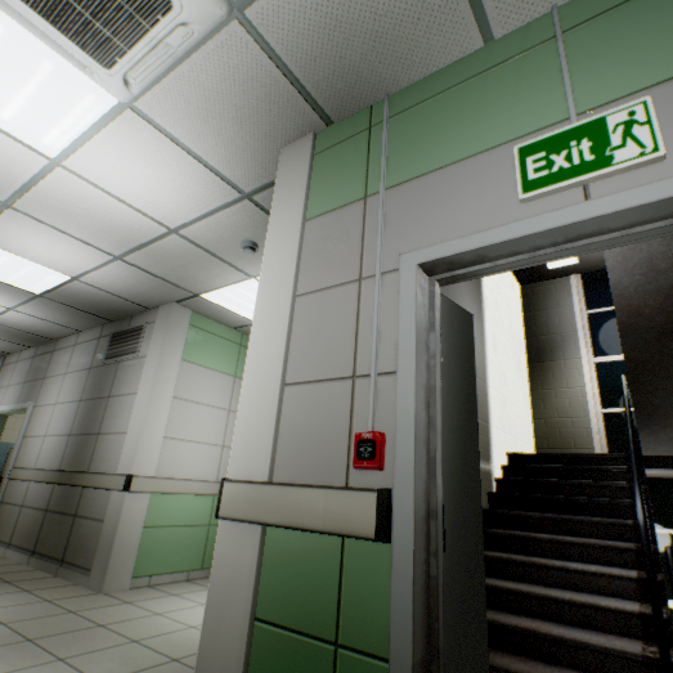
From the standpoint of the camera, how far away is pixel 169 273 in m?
4.73

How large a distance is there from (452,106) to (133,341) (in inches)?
204

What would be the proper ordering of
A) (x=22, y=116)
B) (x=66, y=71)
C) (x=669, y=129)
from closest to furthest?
1. (x=669, y=129)
2. (x=66, y=71)
3. (x=22, y=116)

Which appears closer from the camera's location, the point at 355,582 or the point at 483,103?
the point at 355,582

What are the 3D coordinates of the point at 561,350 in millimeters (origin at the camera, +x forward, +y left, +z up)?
(7107, -3986, -245)

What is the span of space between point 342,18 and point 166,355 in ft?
14.2

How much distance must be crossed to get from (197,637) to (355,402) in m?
2.77

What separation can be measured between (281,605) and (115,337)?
216 inches

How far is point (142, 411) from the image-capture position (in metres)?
5.03

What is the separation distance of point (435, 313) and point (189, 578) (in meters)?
5.01

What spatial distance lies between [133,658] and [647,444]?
5123mm

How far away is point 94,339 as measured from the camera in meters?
6.59

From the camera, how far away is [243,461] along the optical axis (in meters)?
2.06

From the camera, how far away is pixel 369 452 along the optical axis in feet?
5.38

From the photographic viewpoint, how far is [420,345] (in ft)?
5.68

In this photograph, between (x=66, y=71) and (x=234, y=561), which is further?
(x=66, y=71)

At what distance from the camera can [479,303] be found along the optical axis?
18.0 ft

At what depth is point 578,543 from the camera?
3465 millimetres

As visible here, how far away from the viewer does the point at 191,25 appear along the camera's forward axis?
206 centimetres

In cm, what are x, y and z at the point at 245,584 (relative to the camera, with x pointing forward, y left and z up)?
(181, 39, -107)

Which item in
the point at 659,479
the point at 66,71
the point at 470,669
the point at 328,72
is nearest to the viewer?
the point at 470,669

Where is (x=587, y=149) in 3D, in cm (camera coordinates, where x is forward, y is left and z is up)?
(151, -96, 71)

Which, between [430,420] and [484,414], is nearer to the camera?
[430,420]
